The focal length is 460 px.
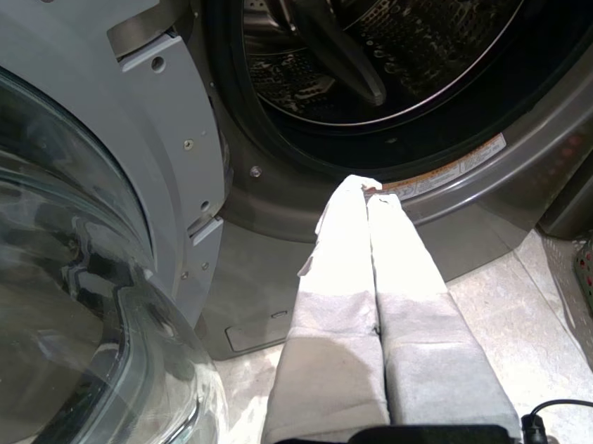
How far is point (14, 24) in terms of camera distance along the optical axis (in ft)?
0.649

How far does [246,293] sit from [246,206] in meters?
0.166

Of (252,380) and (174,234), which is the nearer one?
(174,234)

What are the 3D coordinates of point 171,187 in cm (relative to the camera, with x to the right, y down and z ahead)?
(-8.6, -2.4, 32.0)

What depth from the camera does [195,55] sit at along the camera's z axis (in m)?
0.362

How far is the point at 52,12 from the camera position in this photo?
20.9cm

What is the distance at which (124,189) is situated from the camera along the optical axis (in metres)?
0.290

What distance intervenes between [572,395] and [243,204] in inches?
26.07

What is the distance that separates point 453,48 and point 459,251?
32.2 cm

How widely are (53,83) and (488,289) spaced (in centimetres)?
82.5

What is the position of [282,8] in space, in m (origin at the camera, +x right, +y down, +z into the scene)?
(-0.027, -0.415, 0.895)

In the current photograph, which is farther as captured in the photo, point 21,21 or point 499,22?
point 499,22

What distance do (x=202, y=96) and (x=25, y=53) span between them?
110 millimetres

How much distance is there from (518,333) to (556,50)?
508 mm

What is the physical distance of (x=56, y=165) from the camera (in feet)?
0.825

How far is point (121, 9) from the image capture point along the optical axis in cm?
23.4

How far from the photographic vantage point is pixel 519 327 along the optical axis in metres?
0.820

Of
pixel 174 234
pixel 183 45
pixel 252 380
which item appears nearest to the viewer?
pixel 183 45

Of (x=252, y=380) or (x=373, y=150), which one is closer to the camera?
(x=373, y=150)

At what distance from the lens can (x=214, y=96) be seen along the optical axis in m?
0.399

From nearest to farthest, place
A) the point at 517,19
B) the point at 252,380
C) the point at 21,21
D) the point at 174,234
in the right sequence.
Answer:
the point at 21,21 < the point at 174,234 < the point at 517,19 < the point at 252,380

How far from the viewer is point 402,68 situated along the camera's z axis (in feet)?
2.470

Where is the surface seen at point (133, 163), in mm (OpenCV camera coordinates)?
(-98, -36, 283)
